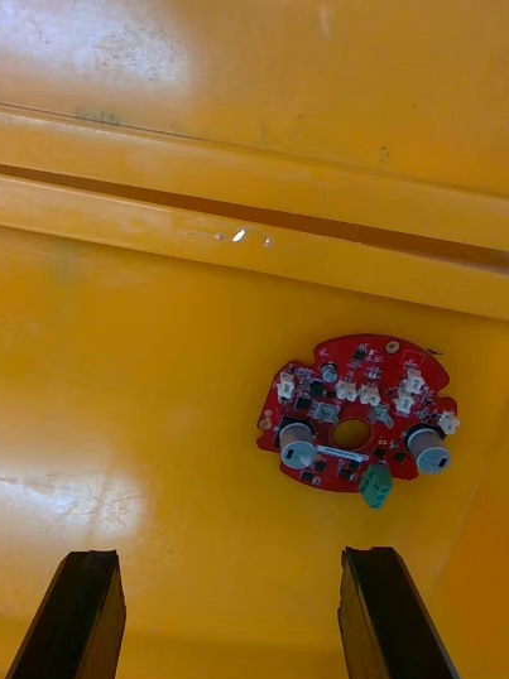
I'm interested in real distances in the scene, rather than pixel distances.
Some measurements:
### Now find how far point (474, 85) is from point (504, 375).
13.5 centimeters

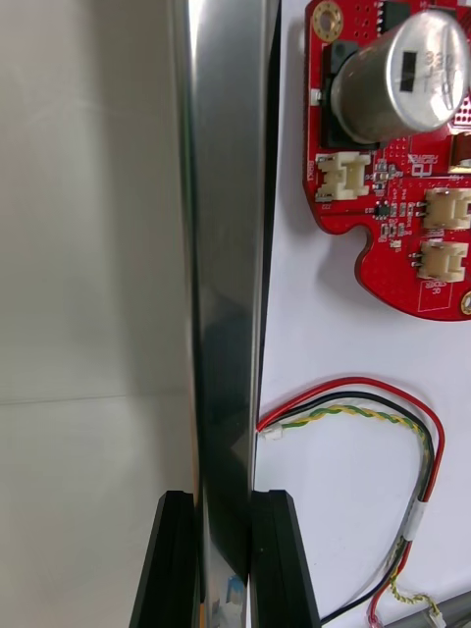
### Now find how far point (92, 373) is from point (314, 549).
14.1 centimeters

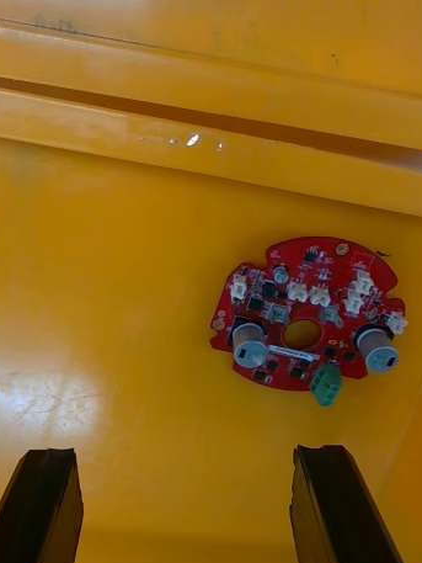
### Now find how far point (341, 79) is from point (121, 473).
23.8 centimeters

